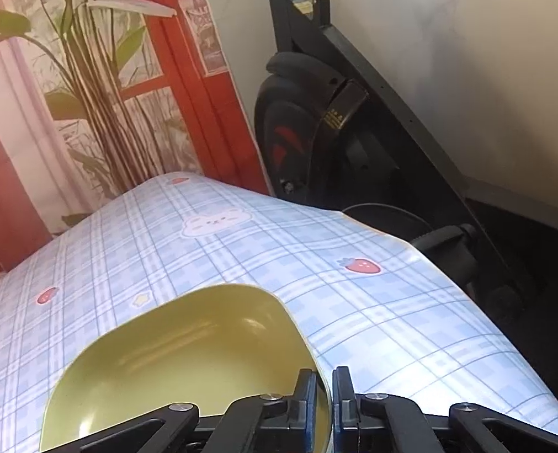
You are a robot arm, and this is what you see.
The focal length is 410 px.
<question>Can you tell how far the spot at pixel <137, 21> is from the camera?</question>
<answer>583 millimeters</answer>
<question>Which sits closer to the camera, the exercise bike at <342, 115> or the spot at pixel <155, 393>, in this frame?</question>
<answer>the spot at pixel <155, 393></answer>
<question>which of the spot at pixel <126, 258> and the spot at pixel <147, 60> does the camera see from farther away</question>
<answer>the spot at pixel <147, 60></answer>
